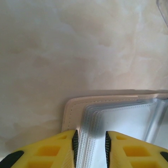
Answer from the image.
gripper has to go left to reach the card holder at (128, 117)?
=> no
How much more forward travel do the fingers need to be level with the card holder at (128, 117) in cm?
=> 2.6 cm
